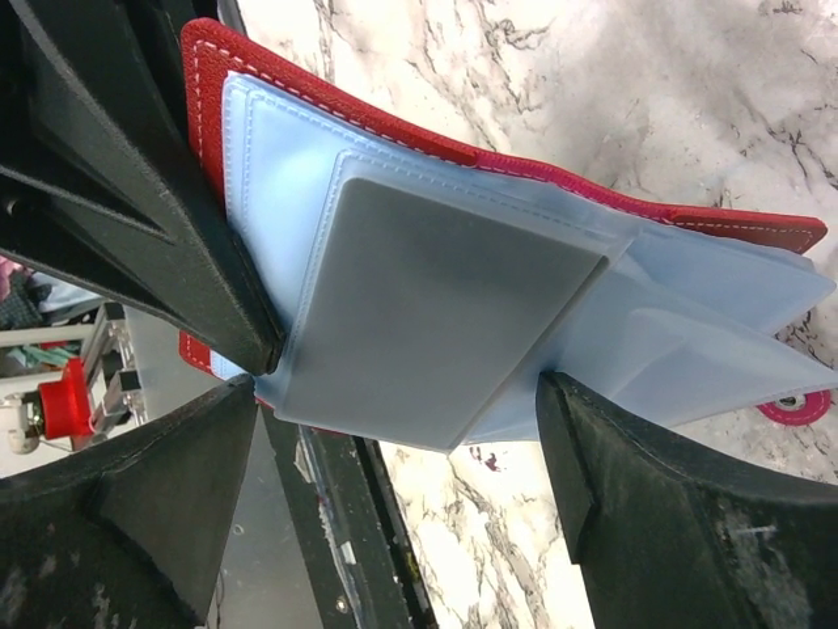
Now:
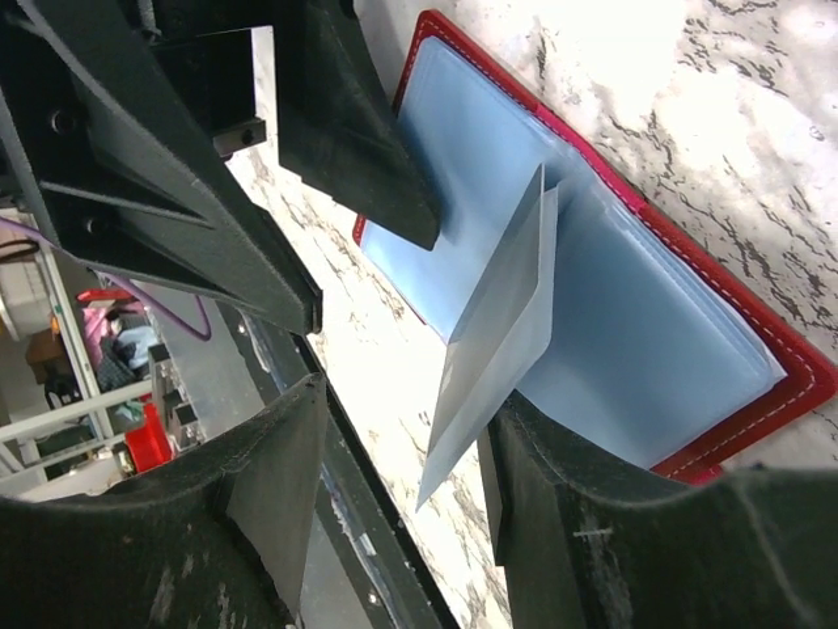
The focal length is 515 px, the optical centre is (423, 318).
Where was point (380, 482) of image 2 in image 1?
[392, 498]
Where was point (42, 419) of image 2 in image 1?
out of view
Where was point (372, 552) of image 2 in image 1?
[352, 561]
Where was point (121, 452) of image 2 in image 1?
[29, 403]
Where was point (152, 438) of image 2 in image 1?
[71, 395]
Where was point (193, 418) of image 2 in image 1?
[136, 386]
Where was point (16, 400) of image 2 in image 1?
out of view
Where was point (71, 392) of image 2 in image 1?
out of view
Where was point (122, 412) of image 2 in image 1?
[14, 355]
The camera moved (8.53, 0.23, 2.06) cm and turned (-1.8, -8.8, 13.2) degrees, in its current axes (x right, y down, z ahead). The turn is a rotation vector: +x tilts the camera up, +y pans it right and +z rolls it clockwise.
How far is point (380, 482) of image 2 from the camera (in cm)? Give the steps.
Same point in image 1: (392, 498)
Lens distortion: small
Without the rotation = (392, 498) rotated by (1.8, 8.8, -13.2) degrees = (511, 475)
Shift in x = 511 - 380 = 131 px
Pixels from centre = 511 - 423 = 88 px
Depth = (focal length * move right - pixels from centre * move ahead) / shift = (515 * 8.53 - 88 * 2.06) / 131 = (4392.95 - 181.28) / 131 = 4211.67 / 131 = 32.2 cm
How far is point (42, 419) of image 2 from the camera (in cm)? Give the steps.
Same point in image 1: out of view, so can't triangulate
Depth ~ 184.2 cm
